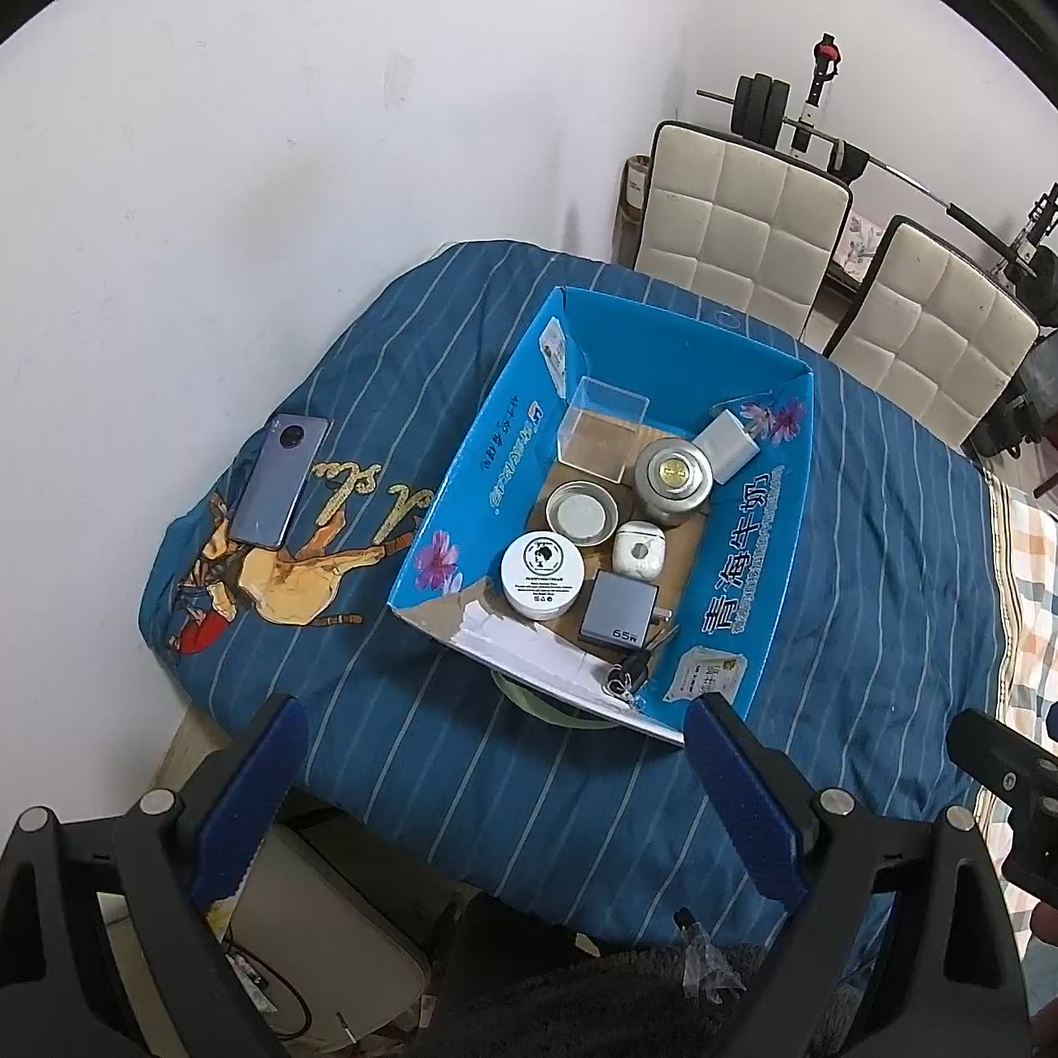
### If the round lid started tipping sideways toward the phone, which side of the round lid, right or left as the camera sees it, would need a brace?
Left.

### If I put my fingers on the left side of the phone, from the camera's view, are they between the phone and the white round jar?
No.

